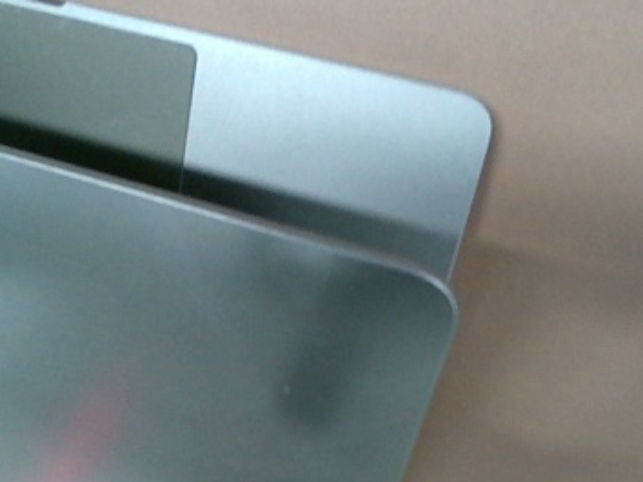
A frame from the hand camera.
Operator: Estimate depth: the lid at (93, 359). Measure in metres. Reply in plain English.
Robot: Relative to the camera, the lid at (93, 359) sits at a depth of 0.184 metres.
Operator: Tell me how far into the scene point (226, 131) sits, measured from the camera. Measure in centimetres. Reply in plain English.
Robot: Relative to the camera, point (226, 131) sits at a depth of 20.5 centimetres.
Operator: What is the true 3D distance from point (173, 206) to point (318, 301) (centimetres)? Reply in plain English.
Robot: Going straight from point (173, 206) to point (318, 301) covers 4.0 centimetres.
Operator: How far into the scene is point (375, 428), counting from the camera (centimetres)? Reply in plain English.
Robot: The depth of point (375, 428) is 17.7 centimetres.
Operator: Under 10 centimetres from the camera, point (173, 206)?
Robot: No
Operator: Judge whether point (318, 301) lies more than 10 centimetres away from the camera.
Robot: Yes
